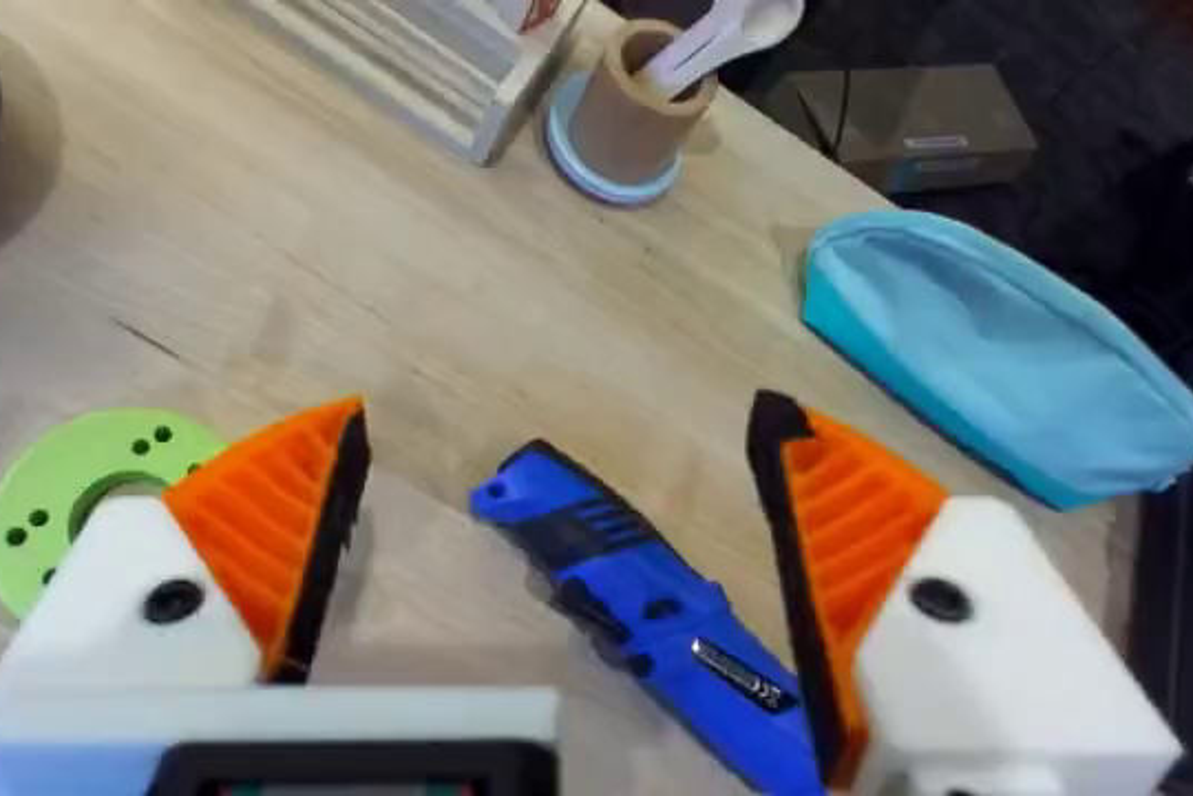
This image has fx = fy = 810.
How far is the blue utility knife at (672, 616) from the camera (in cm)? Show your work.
True size ≈ 4.9 cm
Opposite edges: (626, 668), (706, 580)
Size in the image = √((706 − 626)² + (668 − 580)²) = 119 px
Depth = focal length × true size / size in the image = 810 × 4.9 / 119 = 33.4 cm
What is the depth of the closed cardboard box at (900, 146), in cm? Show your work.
True size ≈ 27.8 cm
Opposite edges: (897, 69), (903, 193)
Size in the image = √((903 − 897)² + (193 − 69)²) = 124 px
Depth = focal length × true size / size in the image = 810 × 27.8 / 124 = 181.6 cm
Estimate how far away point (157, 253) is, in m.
0.344
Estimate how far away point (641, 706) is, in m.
0.354
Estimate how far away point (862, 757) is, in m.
0.106
